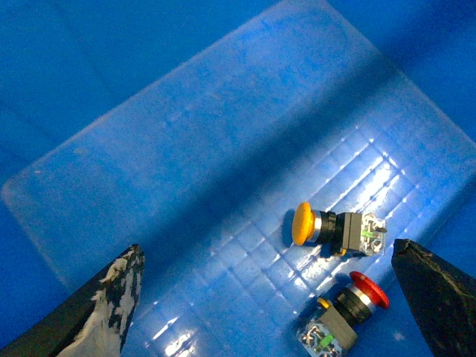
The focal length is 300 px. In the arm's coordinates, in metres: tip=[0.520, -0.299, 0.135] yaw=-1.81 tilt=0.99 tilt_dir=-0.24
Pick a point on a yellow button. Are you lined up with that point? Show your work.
Yellow button: at (309, 224)
Going straight down, the gripper lands at: (261, 301)
Offset right in the image: about 0.042 m
Offset up in the image: about 0.055 m
Image right, in the arm's axes = (cos(yaw), sin(yaw)) = (cos(-1.81), sin(-1.81)) = (-0.237, -0.972)
Image up, in the arm's axes = (-sin(yaw), cos(yaw)) = (0.972, -0.237)
Move = offset right * image right + offset up * image up = 0.042 * (-0.237, -0.972) + 0.055 * (0.972, -0.237) = (0.044, -0.054) m
New position = tip + move = (0.520, -0.299) + (0.044, -0.054) = (0.564, -0.353) m
Length of the move = sqrt(0.044^2 + (-0.054)^2) = 0.070 m
Lined up (within 0.02 m)? 0.070 >= 0.02, so no
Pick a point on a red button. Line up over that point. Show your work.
Red button: at (364, 291)
Going straight down, the gripper lands at: (261, 301)
Offset right in the image: about 0.082 m
Offset up in the image: about 0.004 m
Image right, in the arm's axes = (cos(yaw), sin(yaw)) = (cos(-1.81), sin(-1.81)) = (-0.237, -0.972)
Image up, in the arm's axes = (-sin(yaw), cos(yaw)) = (0.972, -0.237)
Move = offset right * image right + offset up * image up = 0.082 * (-0.237, -0.972) + 0.004 * (0.972, -0.237) = (-0.016, -0.081) m
New position = tip + move = (0.520, -0.299) + (-0.016, -0.081) = (0.504, -0.380) m
Length of the move = sqrt((-0.016)^2 + (-0.081)^2) = 0.083 m
Already lined up (within 0.02 m)? 0.083 >= 0.02, so no
